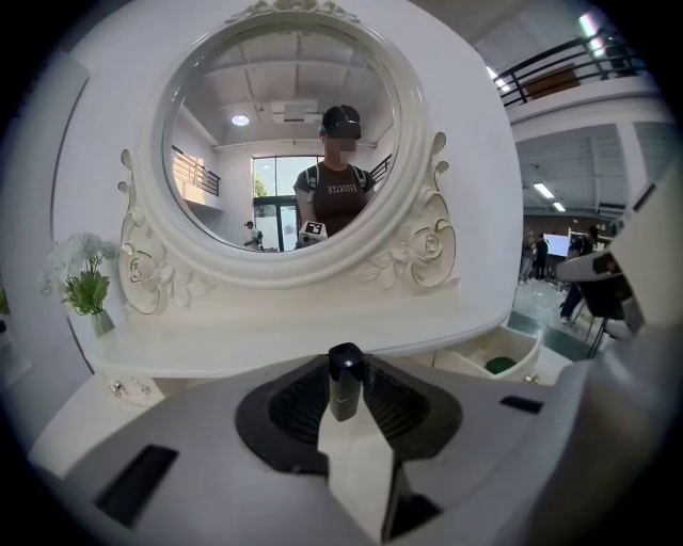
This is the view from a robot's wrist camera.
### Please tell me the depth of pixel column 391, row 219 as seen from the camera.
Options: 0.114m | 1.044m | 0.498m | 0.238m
0.238m

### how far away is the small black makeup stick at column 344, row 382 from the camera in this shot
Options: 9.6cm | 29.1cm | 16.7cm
9.6cm

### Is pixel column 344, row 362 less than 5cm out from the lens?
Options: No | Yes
No

